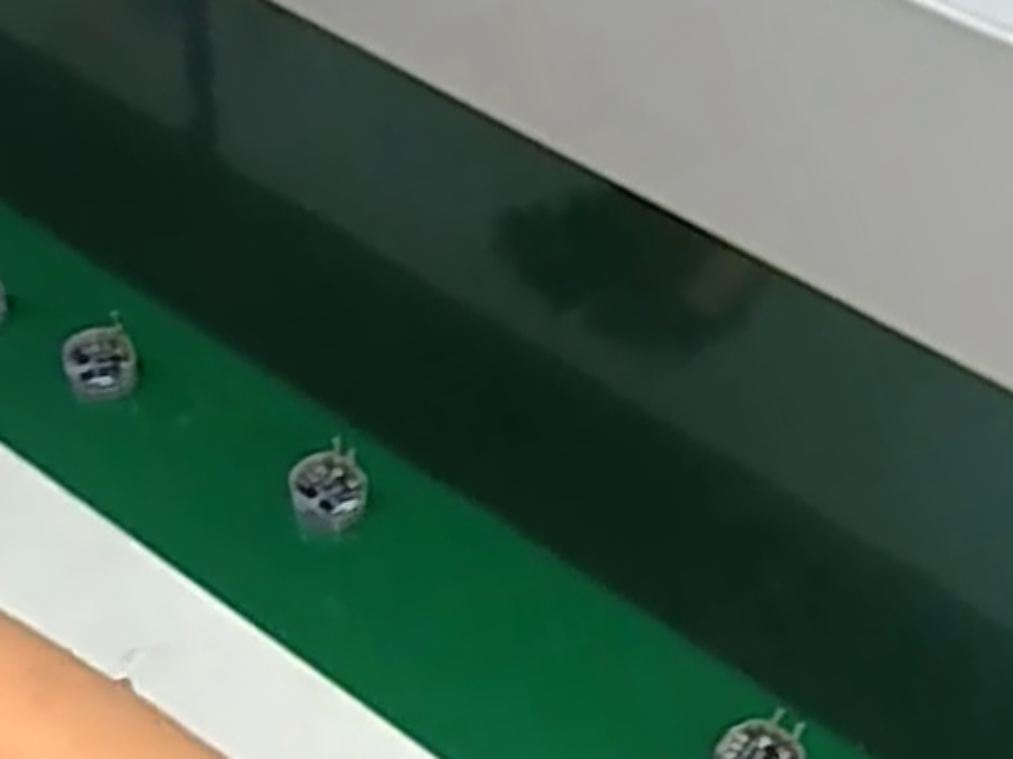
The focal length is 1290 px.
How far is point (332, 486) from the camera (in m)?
0.483
